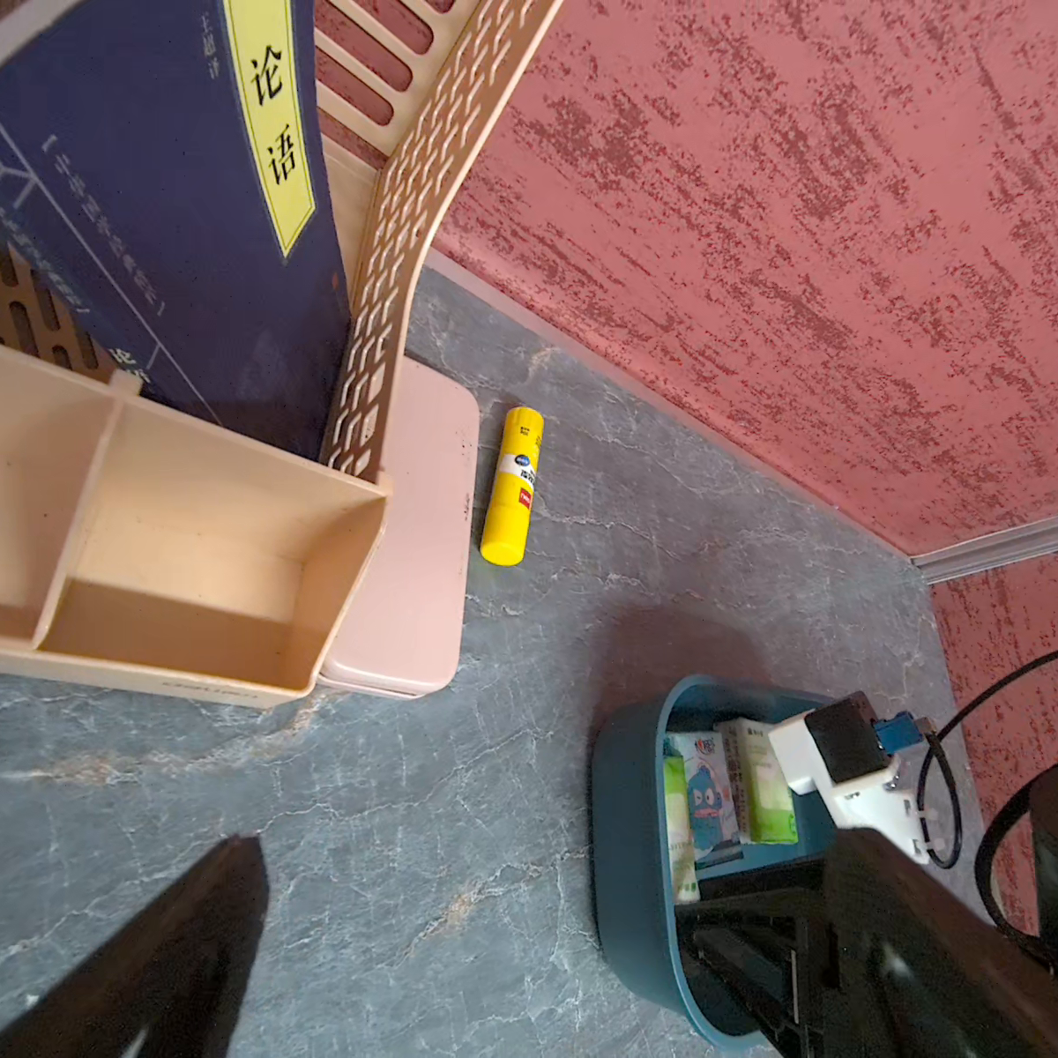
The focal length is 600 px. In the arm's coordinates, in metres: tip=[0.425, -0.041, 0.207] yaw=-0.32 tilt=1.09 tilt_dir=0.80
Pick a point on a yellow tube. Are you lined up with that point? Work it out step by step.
Yellow tube: pixel (523, 428)
Going straight down, the gripper lands at: (229, 849)
Error right in the picture: about 0.117 m
Error up in the picture: about 0.220 m
Picture right, in the arm's axes = (cos(yaw), sin(yaw)) = (cos(-0.32), sin(-0.32)) = (0.949, -0.315)
Picture up, in the arm's axes = (-sin(yaw), cos(yaw)) = (0.315, 0.949)
Move = error right * picture right + error up * picture up = 0.117 * (0.949, -0.315) + 0.220 * (0.315, 0.949) = (0.180, 0.172) m
Target = tip + move = (0.425, -0.041) + (0.180, 0.172) = (0.605, 0.131) m
Length of the move = sqrt(0.180^2 + 0.172^2) = 0.249 m
Lined up (within 0.02 m)? 0.249 >= 0.02, so no
